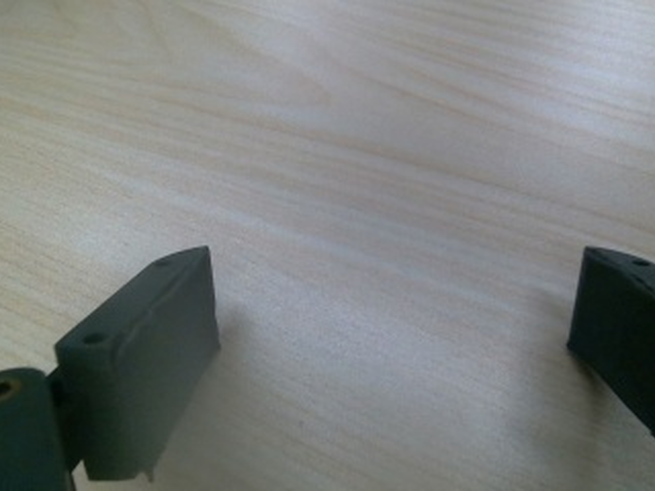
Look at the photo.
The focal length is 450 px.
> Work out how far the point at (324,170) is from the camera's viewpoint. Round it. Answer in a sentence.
It's about 13 cm away.
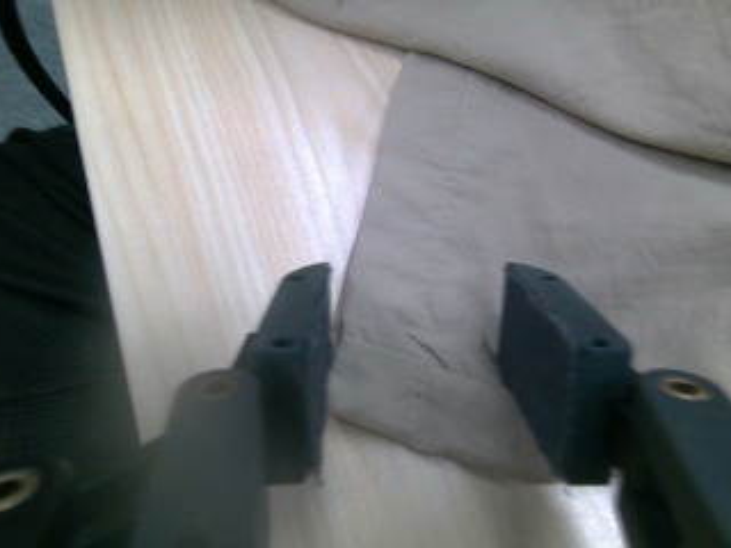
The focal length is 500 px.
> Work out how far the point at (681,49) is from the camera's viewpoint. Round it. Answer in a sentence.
It's about 15 cm away.
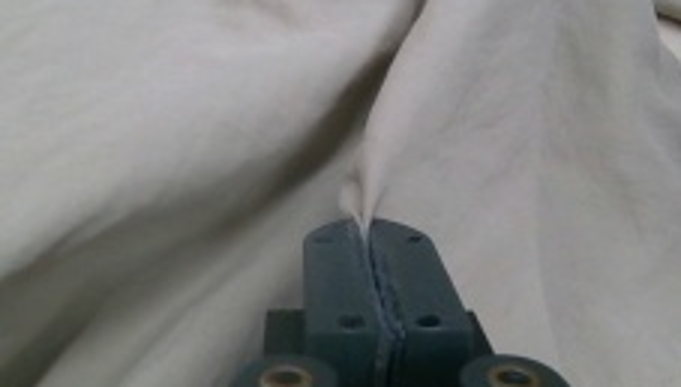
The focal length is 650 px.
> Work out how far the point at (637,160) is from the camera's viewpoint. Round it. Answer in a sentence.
It's about 19 cm away.
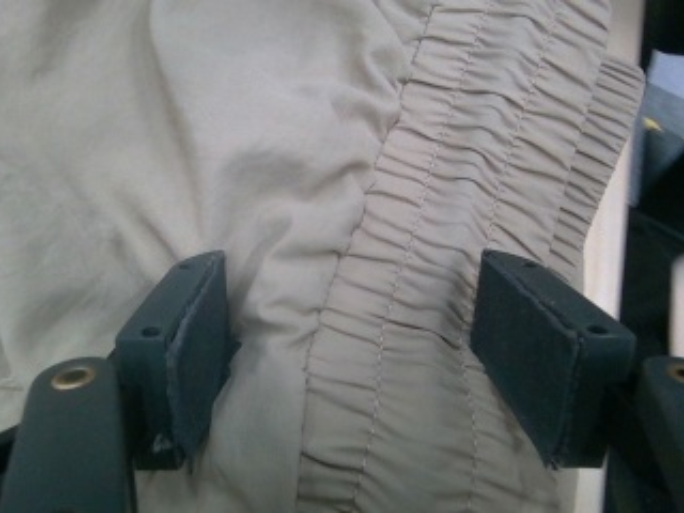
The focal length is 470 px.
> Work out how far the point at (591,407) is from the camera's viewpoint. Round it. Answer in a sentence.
It's about 7 cm away.
